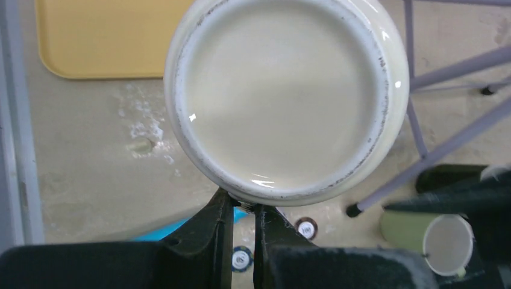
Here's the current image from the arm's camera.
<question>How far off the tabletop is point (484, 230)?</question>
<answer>~22.7 cm</answer>
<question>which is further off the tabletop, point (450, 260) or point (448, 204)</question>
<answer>point (448, 204)</answer>
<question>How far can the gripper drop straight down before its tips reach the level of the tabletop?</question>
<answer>~24.0 cm</answer>
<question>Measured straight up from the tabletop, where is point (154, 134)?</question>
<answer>~0.0 cm</answer>
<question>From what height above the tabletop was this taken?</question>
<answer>~38.7 cm</answer>
